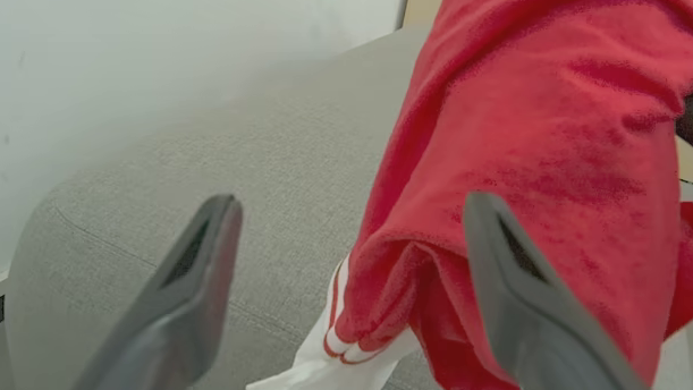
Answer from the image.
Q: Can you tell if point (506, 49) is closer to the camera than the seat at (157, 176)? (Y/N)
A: Y.
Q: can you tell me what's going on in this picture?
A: two gripper fingers are in front of a red piece of fabric with white and red striped trim, with a grey upholstered surface behind it.
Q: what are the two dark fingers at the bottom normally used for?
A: gripping and picking things up
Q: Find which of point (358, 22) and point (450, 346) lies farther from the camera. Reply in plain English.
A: Measured from the camera, the farther of point (358, 22) and point (450, 346) is point (358, 22).
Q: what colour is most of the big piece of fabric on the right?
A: red
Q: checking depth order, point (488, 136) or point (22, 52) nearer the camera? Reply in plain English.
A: Point (488, 136) and point (22, 52) differ in depth, and the closer of them is point (488, 136).
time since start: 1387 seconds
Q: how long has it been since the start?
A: it's been 1387 seconds since the start.
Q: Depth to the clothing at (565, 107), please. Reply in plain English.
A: Looking through the camera, the clothing at (565, 107) is about 16 cm away.
